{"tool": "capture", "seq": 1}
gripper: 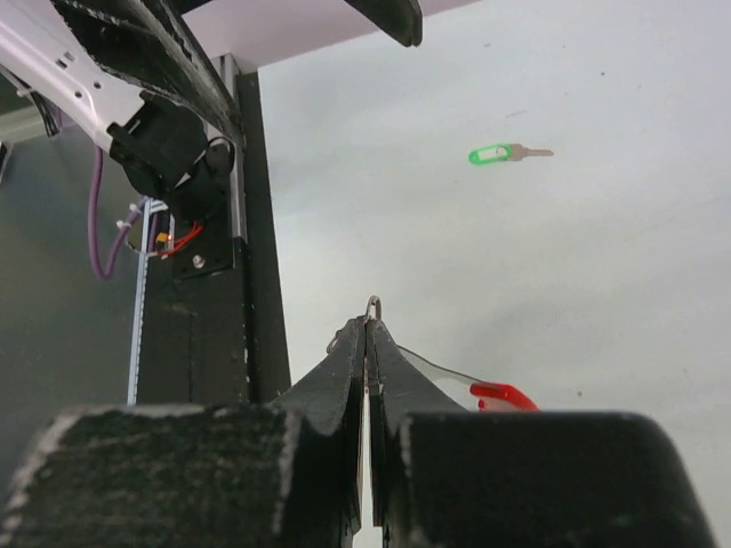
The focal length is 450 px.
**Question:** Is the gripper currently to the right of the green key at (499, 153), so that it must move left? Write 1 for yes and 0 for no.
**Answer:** 0

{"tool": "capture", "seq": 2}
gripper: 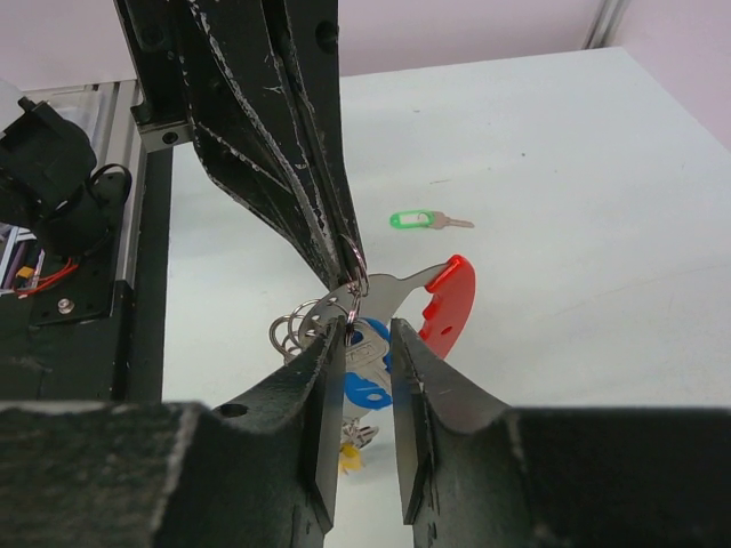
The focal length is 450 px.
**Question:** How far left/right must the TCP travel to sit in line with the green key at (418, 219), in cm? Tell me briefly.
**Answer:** Just about 5.4 centimeters right.

